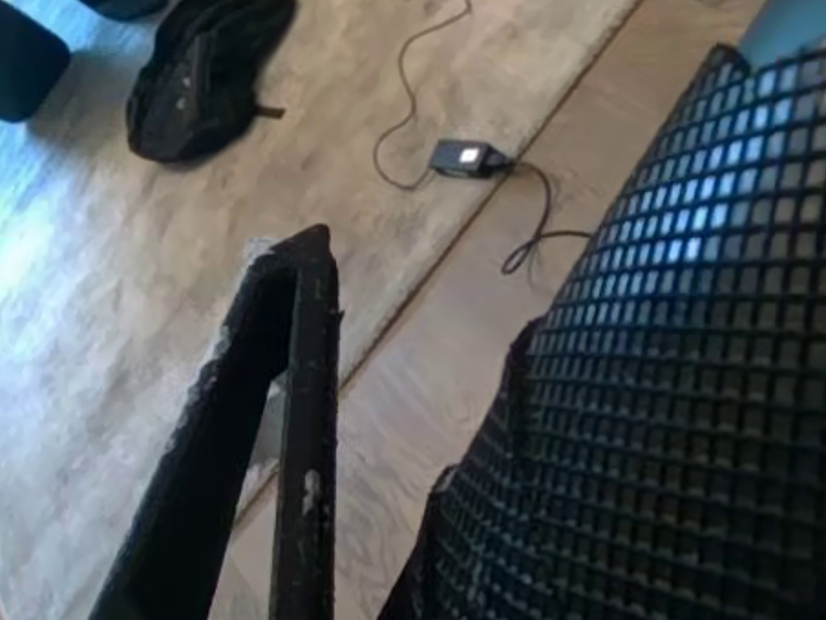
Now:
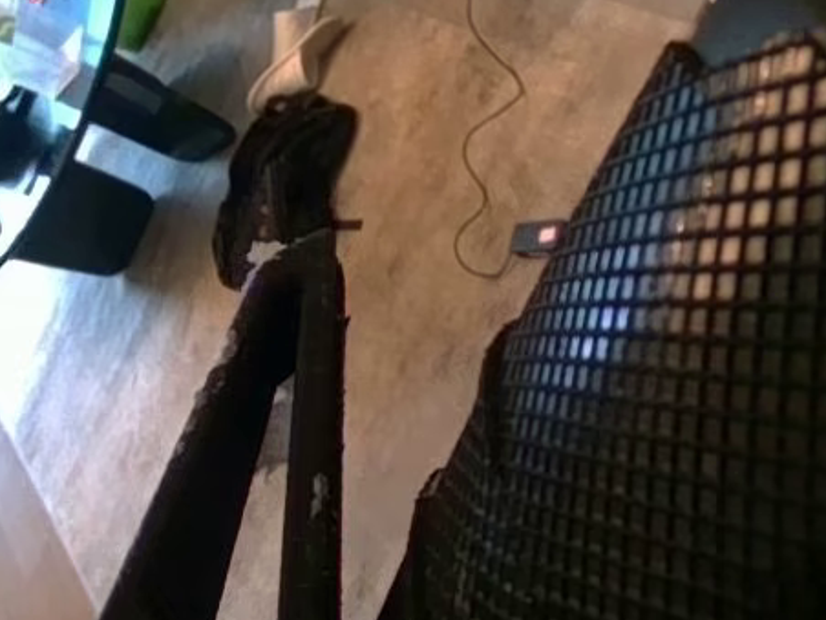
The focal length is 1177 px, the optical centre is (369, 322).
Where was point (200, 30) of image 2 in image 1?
out of view
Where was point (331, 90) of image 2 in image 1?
out of view
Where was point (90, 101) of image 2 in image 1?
out of view
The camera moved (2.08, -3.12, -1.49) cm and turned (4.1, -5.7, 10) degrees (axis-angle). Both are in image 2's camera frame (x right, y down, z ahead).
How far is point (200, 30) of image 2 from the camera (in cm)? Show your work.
In image 1: out of view, so can't triangulate
Depth ≈ 317.3 cm
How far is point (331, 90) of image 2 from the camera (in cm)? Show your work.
In image 1: out of view, so can't triangulate
Depth ≈ 254.7 cm
